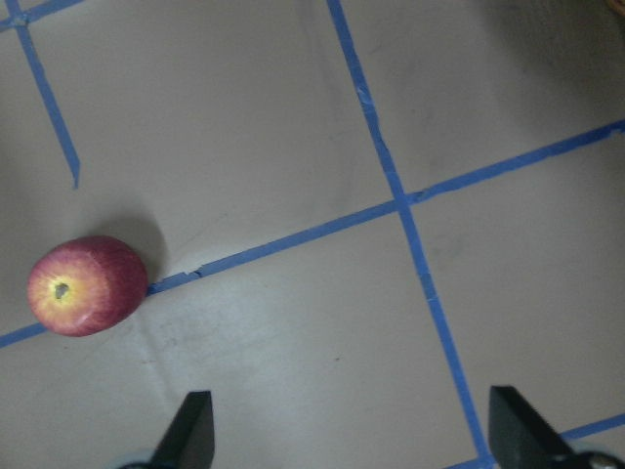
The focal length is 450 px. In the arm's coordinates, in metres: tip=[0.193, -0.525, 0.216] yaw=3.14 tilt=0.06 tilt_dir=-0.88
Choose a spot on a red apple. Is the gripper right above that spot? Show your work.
Red apple: at (88, 283)
Going straight down, the gripper lands at: (339, 286)
Gap right in the picture ≈ -0.179 m
Gap up in the picture ≈ 0.016 m
Picture right, in the arm's axes = (cos(yaw), sin(yaw)) = (cos(3.14), sin(3.14)) = (-1.000, 0.002)
Picture up, in the arm's axes = (-sin(yaw), cos(yaw)) = (-0.002, -1.000)
Move = gap right · picture right + gap up · picture up = -0.179 · (-1.000, 0.002) + 0.016 · (-0.002, -1.000) = (0.179, -0.016) m
New position = tip + move = (0.193, -0.525) + (0.179, -0.016) = (0.372, -0.541) m
Distance to move = √(0.179² + (-0.016)²) = 0.180 m
Lined up (within 0.02 m)? 0.180 ≥ 0.02, so no
